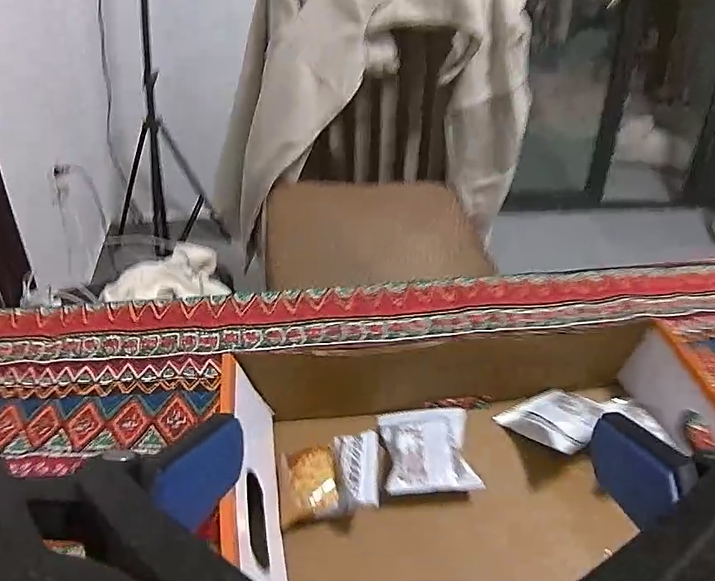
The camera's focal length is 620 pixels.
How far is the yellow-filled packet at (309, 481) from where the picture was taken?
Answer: 37.0 cm
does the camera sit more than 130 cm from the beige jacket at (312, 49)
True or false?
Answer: false
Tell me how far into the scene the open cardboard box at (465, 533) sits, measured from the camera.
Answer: 36.2 cm
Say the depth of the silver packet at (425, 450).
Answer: 39.6 cm
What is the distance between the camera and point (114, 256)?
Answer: 169.1 cm
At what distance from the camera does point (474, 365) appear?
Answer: 42.7 cm
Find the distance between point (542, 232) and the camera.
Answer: 203.3 cm
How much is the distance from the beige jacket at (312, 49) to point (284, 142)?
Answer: 17.3 cm
